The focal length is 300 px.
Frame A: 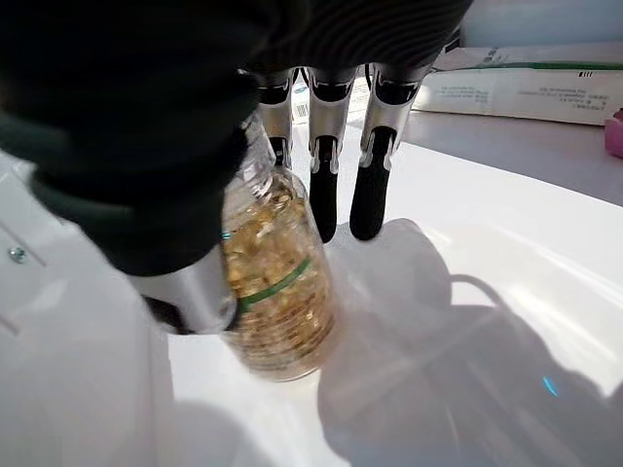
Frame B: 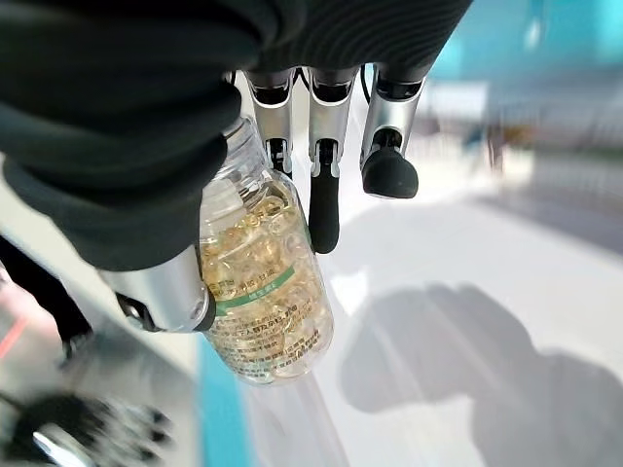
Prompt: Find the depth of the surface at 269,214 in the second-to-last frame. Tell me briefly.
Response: Roughly 9.2 centimetres from the viewpoint.

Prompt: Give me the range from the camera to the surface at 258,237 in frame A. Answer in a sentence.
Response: It's about 9.2 centimetres away.

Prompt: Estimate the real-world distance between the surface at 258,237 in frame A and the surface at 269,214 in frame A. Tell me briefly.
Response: Just about 0.8 centimetres.

